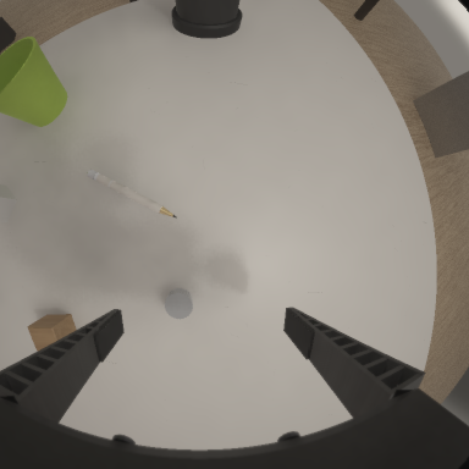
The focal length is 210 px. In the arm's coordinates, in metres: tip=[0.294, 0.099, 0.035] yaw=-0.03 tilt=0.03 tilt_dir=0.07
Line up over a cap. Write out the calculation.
Cap: at (178, 303)
Spot straight below the gripper: (201, 294)
Offset right in the picture: about -0.019 m
Offset up in the picture: about -0.003 m
Picture right, in the arm's axes = (cos(yaw), sin(yaw)) = (cos(-0.03), sin(-0.03)) = (1.000, -0.030)
Picture up, in the arm's axes = (-sin(yaw), cos(yaw)) = (0.030, 1.000)
Move = offset right * picture right + offset up * picture up = -0.019 * (1.000, -0.030) + (-0.003) * (0.030, 1.000) = (-0.019, -0.002) m
Goal = tip + move = (0.294, 0.099) + (-0.019, -0.002) = (0.275, 0.097) m
Length of the move = sqrt((-0.019)^2 + (-0.002)^2) = 0.019 m
Lined up already (within 0.02 m)? 0.019 < 0.02, so yes
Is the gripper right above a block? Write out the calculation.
Block: at (50, 329)
Spot straight below the gripper: (201, 294)
Offset right in the picture: about -0.140 m
Offset up in the picture: about -0.030 m
Picture right, in the arm's axes = (cos(yaw), sin(yaw)) = (cos(-0.03), sin(-0.03)) = (1.000, -0.030)
Picture up, in the arm's axes = (-sin(yaw), cos(yaw)) = (0.030, 1.000)
Move = offset right * picture right + offset up * picture up = -0.140 * (1.000, -0.030) + (-0.030) * (0.030, 1.000) = (-0.141, -0.026) m
Goal = tip + move = (0.294, 0.099) + (-0.141, -0.026) = (0.153, 0.073) m
Length of the move = sqrt((-0.141)^2 + (-0.026)^2) = 0.143 m
Lined up (within 0.02 m)? 0.143 >= 0.02, so no
